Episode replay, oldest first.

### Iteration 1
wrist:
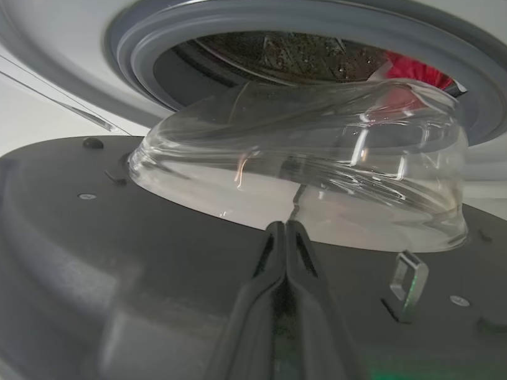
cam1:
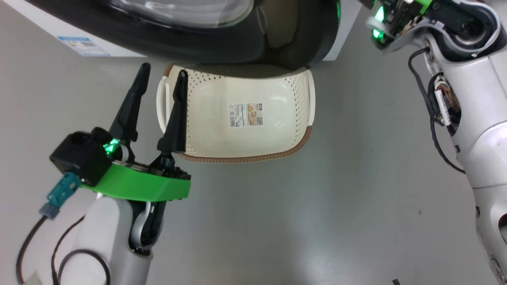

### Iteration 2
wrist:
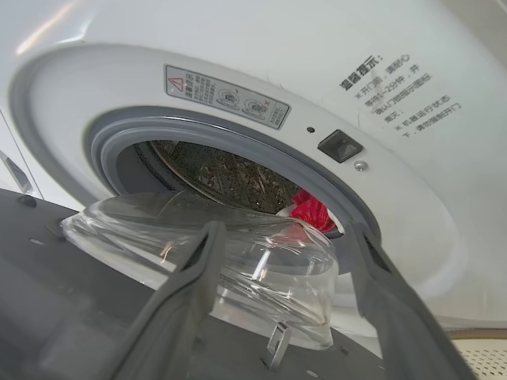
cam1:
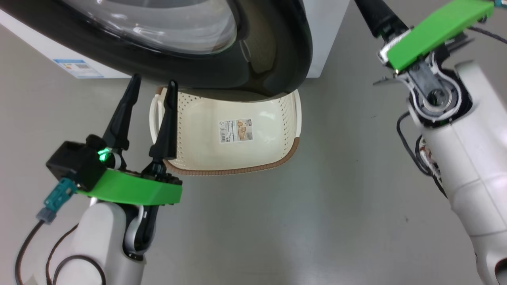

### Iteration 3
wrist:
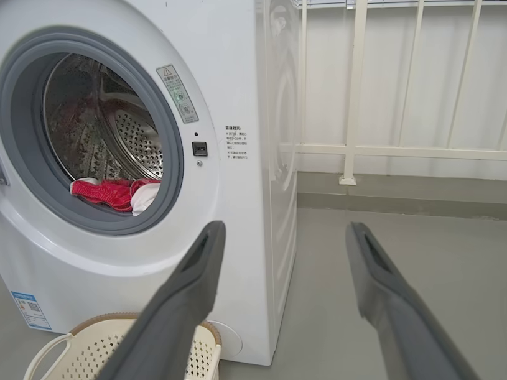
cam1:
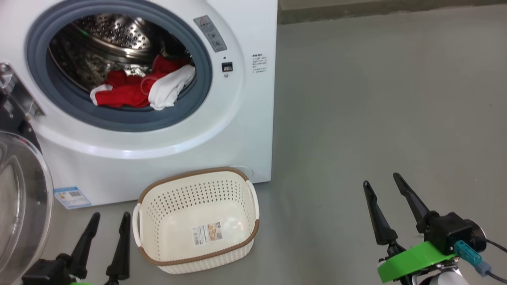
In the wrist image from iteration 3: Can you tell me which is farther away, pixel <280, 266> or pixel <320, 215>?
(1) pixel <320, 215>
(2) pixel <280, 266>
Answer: (1)
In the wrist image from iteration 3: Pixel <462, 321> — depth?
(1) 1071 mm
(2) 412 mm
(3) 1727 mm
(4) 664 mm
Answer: (4)
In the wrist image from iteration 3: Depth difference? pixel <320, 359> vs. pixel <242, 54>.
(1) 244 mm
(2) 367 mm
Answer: (1)
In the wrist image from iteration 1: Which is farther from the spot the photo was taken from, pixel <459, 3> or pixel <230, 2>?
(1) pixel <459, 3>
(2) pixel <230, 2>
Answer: (2)
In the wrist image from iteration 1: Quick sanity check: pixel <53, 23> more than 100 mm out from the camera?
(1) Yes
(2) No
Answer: (1)
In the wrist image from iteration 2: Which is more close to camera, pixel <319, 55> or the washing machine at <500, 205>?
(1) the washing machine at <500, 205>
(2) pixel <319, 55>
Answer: (2)
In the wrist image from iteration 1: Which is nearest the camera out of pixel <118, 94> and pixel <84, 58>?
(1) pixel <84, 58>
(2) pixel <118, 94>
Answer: (1)
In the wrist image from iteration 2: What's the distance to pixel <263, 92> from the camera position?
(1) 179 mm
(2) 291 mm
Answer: (1)
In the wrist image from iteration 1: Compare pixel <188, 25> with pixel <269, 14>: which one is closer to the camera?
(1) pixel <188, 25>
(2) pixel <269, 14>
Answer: (2)
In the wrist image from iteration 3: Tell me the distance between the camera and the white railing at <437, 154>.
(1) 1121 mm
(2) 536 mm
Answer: (1)
